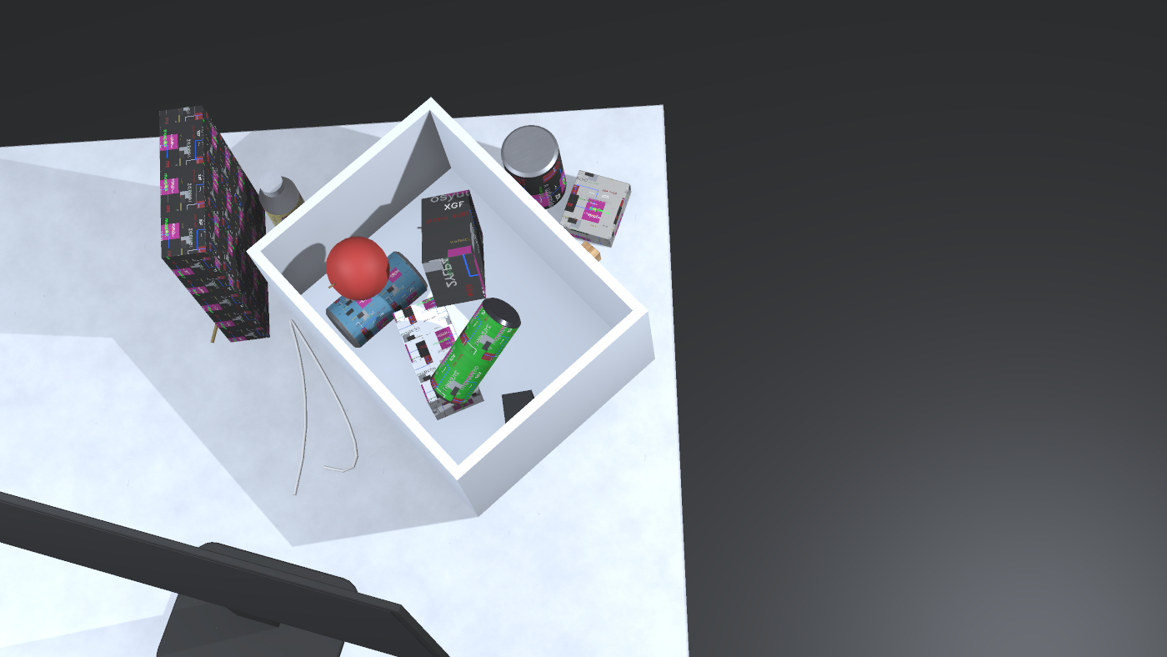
How far away does the can at (380, 306) sit from the point where this was shot (centimeters)?
217 centimetres
Is it the case that the box at (595, 208) is closer to the camera than the spot at pixel (335, 105)?
yes
How far is the spot at pixel (685, 419) from where the picture was taken (centimeters)?
282 centimetres
How far from the camera would you say the bottle at (278, 196) is (centimeters)?
220 centimetres
In this picture, how far from the camera is the spot at pixel (522, 453) (centimeters)?
207 centimetres
